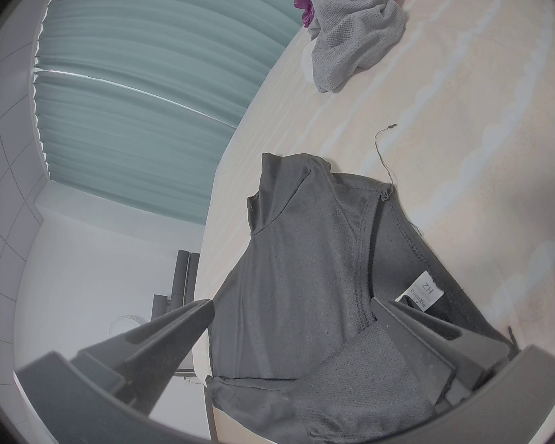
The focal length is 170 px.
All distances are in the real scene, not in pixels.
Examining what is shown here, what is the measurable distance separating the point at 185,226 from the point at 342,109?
8.558 feet

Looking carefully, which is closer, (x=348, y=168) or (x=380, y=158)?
(x=380, y=158)

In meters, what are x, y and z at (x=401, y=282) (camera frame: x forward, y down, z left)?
(0.103, 0.044, -0.088)

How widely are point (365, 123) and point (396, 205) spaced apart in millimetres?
110

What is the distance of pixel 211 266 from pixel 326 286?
57.6 cm

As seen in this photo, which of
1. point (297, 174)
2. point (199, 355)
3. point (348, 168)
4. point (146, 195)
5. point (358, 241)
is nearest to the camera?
point (358, 241)

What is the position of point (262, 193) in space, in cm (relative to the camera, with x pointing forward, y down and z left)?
(32.6, -5.5, 2.9)

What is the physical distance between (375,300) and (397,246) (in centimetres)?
5.1

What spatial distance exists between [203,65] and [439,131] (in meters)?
1.474

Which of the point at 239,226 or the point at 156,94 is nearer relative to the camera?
the point at 239,226

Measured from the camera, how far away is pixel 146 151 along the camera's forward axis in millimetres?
1388

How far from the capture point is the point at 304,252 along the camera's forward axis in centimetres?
20.2

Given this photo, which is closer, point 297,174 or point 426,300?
point 426,300

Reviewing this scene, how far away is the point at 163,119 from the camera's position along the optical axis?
46.57 inches

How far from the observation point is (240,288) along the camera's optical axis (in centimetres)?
32.3

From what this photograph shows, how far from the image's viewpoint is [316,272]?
17.8cm

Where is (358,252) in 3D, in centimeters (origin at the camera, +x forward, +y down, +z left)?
(13.8, 2.6, -6.9)

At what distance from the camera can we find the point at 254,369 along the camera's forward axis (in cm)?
22.5

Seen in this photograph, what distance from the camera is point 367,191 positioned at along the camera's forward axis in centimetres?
13.7

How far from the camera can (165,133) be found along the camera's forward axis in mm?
1291

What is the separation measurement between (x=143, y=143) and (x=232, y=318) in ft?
5.942

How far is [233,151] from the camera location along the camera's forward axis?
0.885 meters

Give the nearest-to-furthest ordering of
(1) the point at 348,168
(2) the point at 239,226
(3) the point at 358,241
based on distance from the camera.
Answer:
1. (3) the point at 358,241
2. (1) the point at 348,168
3. (2) the point at 239,226
